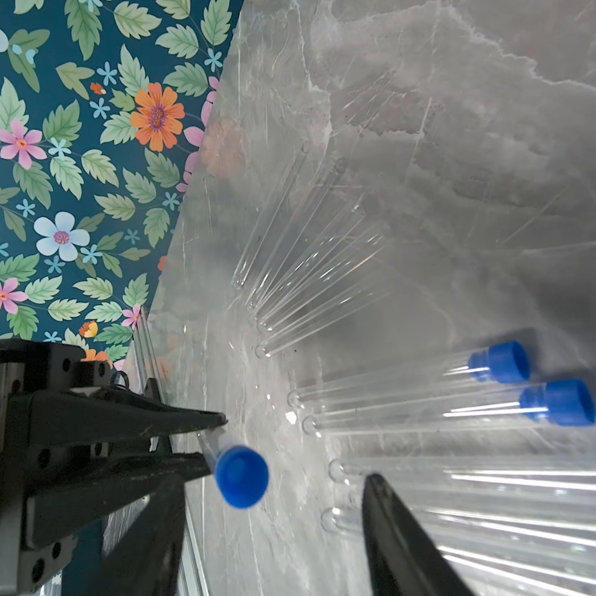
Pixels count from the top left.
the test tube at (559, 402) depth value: 130 millimeters.
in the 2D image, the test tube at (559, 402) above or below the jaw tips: Above.
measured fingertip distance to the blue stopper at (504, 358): 115 millimeters.
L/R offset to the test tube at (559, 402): 111 millimeters to the right.
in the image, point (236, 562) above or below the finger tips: Below.
